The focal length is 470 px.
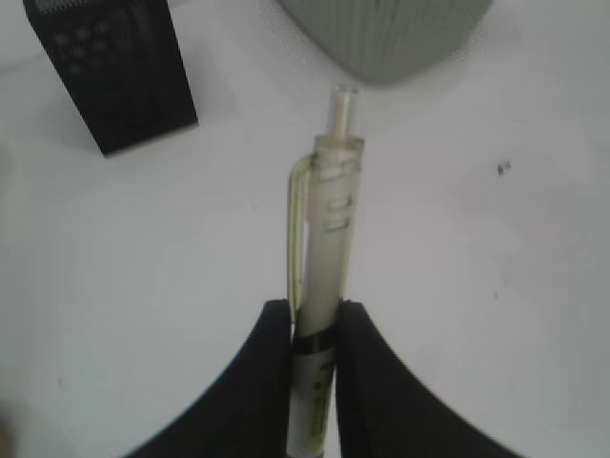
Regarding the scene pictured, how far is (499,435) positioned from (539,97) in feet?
0.861

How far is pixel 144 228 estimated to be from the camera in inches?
12.32

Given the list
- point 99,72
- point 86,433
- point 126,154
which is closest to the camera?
point 86,433

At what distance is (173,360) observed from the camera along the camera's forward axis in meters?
0.271

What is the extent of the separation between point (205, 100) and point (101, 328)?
185 millimetres

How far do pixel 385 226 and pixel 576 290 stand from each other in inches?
4.96

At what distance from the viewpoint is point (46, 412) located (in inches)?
10.05

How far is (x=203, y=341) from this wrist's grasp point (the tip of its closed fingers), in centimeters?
17.4

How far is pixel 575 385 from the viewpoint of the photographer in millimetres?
272

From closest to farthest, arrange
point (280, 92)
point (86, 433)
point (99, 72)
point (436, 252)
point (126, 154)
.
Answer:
point (86, 433), point (99, 72), point (436, 252), point (126, 154), point (280, 92)

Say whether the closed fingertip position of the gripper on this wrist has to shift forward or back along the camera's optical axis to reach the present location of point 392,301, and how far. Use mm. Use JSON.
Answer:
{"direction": "forward", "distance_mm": 173}

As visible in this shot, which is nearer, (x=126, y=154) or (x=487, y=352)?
(x=487, y=352)

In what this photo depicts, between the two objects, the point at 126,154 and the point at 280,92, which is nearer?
the point at 126,154

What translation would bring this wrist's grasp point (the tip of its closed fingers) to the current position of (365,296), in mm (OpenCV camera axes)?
(35, 21, 174)

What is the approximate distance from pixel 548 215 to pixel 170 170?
26.8cm

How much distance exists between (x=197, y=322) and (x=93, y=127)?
14.5 cm

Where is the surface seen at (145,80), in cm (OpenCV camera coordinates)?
(-10.1, -8.4, 29.8)

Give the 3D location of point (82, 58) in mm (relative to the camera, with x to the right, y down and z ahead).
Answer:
(-126, -87, 267)

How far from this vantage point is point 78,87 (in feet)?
0.922

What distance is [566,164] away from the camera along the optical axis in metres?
0.352

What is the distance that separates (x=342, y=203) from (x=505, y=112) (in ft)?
1.062

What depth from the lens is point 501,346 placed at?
282 mm

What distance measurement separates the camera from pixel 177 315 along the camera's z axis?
0.285 metres

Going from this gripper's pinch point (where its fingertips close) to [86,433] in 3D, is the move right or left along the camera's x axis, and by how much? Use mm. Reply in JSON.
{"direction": "left", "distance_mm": 118}

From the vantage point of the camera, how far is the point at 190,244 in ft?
1.011

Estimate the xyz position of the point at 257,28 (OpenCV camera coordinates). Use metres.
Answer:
(-0.042, -0.161, 0.412)

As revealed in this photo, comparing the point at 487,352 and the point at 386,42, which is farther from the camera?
the point at 386,42
